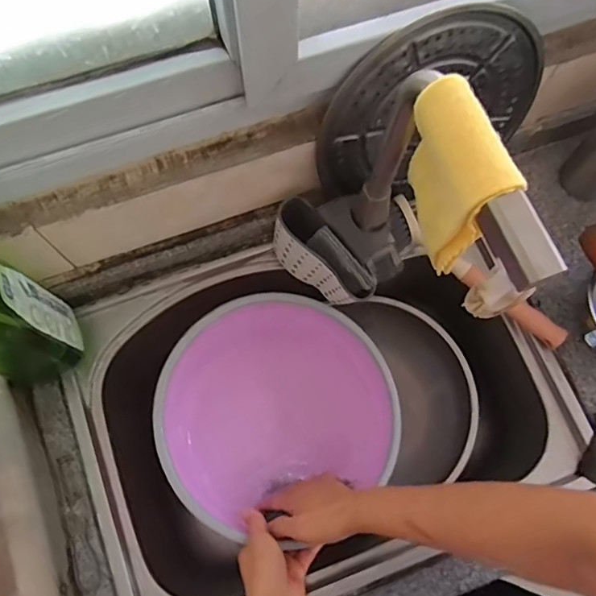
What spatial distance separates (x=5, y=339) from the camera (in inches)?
23.06

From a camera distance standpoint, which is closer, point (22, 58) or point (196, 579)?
point (22, 58)

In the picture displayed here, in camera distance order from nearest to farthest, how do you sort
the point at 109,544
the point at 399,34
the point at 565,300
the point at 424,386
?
the point at 399,34 < the point at 109,544 < the point at 565,300 < the point at 424,386

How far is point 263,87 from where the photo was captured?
48.6cm

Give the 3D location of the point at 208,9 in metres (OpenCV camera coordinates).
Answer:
(-0.075, -0.241, 0.449)

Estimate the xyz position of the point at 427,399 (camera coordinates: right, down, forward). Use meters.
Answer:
(0.199, 0.156, 0.794)

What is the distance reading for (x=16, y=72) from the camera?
43.3 cm

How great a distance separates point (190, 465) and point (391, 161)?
0.418m

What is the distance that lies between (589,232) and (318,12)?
380 millimetres

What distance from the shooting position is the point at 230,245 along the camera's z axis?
0.676 m

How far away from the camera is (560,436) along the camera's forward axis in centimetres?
62.8

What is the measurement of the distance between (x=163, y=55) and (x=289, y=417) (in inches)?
17.13

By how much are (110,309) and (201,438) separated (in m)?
0.198

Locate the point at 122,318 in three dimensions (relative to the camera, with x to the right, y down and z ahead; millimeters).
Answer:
(-225, 27, 666)

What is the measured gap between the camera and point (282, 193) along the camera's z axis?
637mm

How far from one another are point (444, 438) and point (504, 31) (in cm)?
52.7

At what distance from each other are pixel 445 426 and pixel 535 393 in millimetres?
150

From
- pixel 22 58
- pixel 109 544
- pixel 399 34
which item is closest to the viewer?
pixel 22 58

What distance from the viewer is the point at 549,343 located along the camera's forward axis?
645 millimetres

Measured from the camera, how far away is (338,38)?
0.478 metres

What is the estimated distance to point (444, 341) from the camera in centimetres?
74.9

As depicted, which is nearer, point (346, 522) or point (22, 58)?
point (22, 58)

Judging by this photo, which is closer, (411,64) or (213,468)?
(411,64)
